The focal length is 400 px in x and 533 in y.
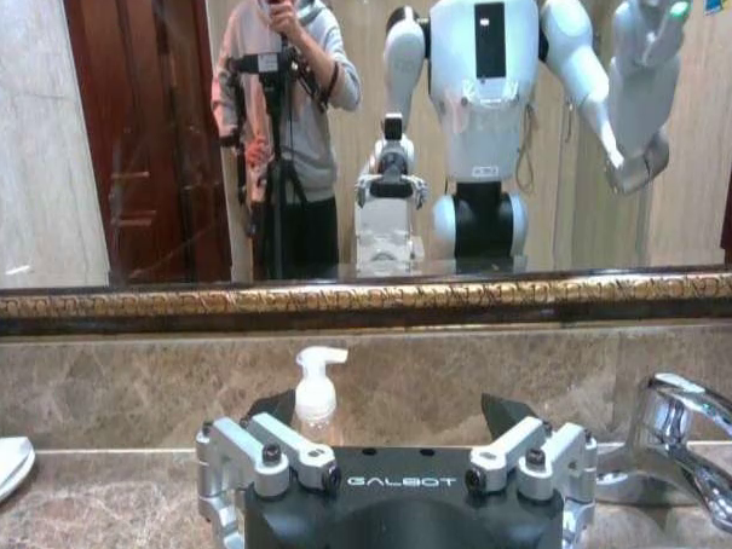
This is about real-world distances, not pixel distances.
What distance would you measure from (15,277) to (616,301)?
0.922 metres

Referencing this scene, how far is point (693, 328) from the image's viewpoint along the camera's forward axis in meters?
0.389

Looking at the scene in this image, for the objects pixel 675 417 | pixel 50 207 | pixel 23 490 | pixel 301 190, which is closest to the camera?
pixel 675 417

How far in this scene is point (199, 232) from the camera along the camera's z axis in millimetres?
1549

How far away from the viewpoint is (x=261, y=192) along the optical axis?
4.271 ft

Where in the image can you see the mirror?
(159, 134)

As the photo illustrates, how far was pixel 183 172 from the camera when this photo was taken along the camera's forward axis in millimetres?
1496

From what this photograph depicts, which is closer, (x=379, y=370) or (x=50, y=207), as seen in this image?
(x=379, y=370)

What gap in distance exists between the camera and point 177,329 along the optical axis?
416 millimetres

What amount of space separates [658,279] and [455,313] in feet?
0.651

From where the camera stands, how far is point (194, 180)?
1510 millimetres

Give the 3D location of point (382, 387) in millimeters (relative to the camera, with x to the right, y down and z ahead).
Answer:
(18, 90, 420)

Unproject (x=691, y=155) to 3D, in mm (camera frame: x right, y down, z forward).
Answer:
(1213, -333, 1446)

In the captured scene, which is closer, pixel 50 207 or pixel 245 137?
pixel 50 207

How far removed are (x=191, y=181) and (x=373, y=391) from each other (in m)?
1.330

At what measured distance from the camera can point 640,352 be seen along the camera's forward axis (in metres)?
0.397

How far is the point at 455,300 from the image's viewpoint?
392mm

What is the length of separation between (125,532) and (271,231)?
987 mm
